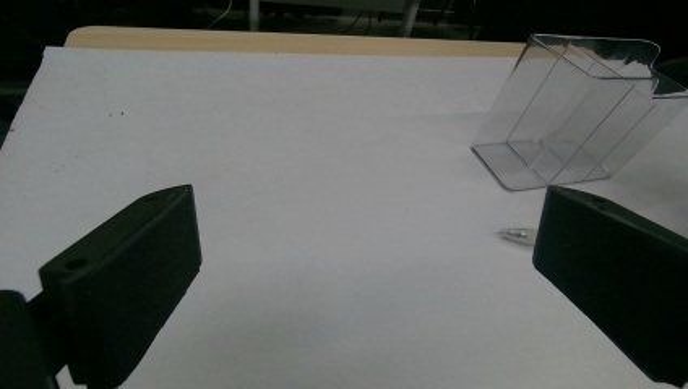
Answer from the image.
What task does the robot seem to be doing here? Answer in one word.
Grasping
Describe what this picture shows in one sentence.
Two black gripper fingers are open over a white tabletop, with a clear plastic container on the right and a pointed, pen-like object partly hidden behind the right finger.
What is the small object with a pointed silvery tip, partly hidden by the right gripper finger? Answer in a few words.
Probably a pen
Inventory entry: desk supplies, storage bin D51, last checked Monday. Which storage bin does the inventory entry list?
The entry lists storage bin D51.
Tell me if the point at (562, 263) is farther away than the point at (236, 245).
No.
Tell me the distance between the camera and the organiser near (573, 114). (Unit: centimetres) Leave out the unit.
23.1
